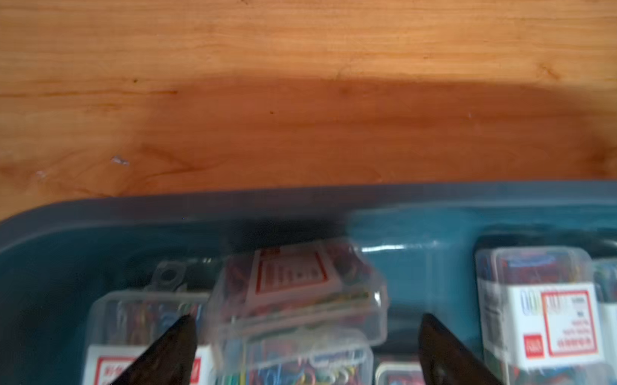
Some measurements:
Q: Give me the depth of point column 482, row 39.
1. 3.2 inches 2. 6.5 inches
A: 2
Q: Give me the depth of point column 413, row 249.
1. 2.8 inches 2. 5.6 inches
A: 2
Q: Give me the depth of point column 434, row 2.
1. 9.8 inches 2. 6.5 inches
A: 2
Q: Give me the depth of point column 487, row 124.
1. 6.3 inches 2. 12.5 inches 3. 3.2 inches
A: 1
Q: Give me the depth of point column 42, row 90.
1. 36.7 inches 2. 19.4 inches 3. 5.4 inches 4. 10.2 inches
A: 3
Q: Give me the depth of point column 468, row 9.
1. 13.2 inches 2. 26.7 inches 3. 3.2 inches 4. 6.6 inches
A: 4
